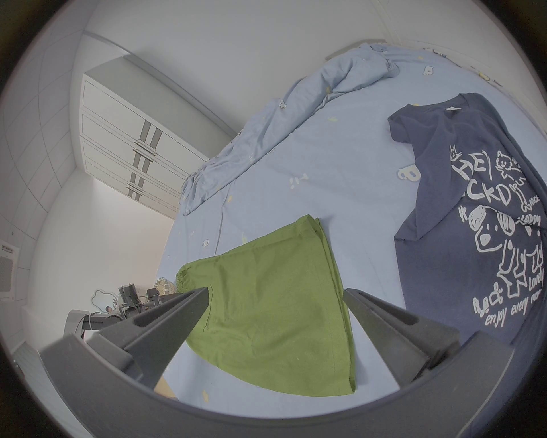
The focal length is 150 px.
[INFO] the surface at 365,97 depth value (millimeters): 307
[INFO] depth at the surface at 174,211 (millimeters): 1961
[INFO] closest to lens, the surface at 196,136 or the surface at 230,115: surface at 196,136
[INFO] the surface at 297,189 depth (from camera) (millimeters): 322
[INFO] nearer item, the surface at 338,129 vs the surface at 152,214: surface at 338,129
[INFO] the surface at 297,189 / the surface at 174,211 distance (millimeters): 2246
